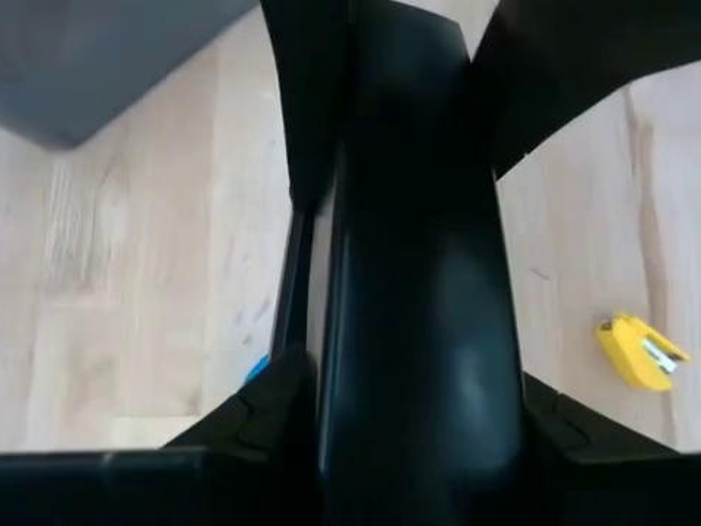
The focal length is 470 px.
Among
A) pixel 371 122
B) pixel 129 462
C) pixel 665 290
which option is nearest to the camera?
pixel 129 462

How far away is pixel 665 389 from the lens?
24.2 centimetres

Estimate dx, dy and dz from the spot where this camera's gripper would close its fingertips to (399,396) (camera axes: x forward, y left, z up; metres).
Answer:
(-0.045, 0.000, 0.002)

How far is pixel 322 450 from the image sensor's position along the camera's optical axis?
62mm

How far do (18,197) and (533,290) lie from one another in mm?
292

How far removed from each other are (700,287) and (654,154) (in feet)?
0.249

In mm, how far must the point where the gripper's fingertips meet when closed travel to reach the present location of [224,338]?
157

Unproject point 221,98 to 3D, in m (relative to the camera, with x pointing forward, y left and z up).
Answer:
(0.275, 0.076, 0.096)

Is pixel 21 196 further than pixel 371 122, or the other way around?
pixel 21 196

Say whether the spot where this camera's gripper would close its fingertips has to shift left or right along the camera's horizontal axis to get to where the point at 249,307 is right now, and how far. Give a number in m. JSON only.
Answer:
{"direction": "left", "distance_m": 0.061}

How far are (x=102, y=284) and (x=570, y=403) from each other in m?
0.247

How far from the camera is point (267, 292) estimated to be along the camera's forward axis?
0.826ft

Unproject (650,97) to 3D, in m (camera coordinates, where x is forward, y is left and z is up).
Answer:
(0.274, -0.170, 0.094)

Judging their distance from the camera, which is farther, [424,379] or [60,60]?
[60,60]

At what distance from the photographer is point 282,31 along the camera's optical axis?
86mm

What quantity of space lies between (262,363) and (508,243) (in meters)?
0.144

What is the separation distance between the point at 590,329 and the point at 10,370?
30.7cm

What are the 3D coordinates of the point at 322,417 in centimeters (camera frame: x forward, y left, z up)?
(6.4, 0.4, -2.1)

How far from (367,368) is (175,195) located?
0.749ft

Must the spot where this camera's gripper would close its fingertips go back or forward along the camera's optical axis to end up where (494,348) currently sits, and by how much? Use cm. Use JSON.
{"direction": "back", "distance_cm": 4.0}

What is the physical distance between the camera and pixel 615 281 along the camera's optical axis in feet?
0.830

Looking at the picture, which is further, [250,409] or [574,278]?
[574,278]

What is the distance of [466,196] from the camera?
0.082 metres

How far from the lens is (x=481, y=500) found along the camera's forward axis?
0.063m

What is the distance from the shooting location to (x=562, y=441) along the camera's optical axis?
0.062 m

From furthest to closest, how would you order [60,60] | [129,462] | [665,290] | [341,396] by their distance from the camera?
[665,290] > [60,60] > [341,396] > [129,462]

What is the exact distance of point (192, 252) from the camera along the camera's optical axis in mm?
257
